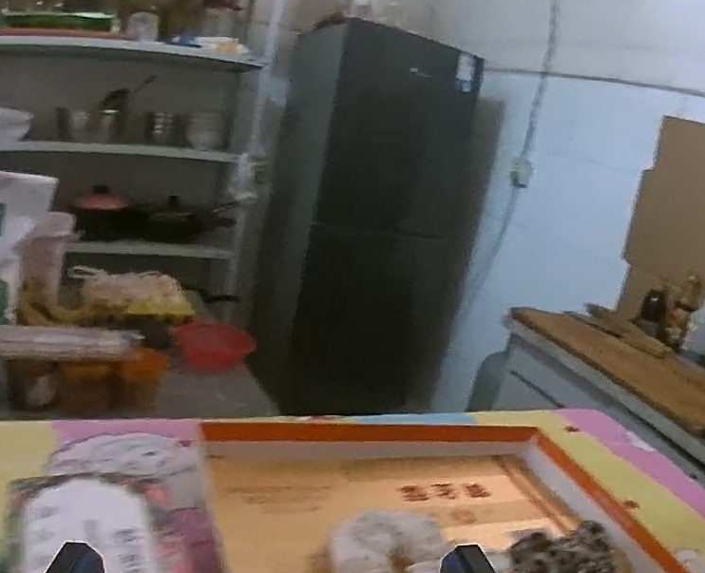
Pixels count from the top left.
the orange-rimmed shallow box seen at (601, 497) distance from viewpoint:
0.4 meters
the point at (253, 15) distance from viewpoint:
2.2 meters
the point at (441, 390) distance from viewpoint:
2.5 meters
the point at (373, 142) distance from viewpoint:
2.0 meters
the point at (402, 235) distance from viewpoint:
2.2 meters
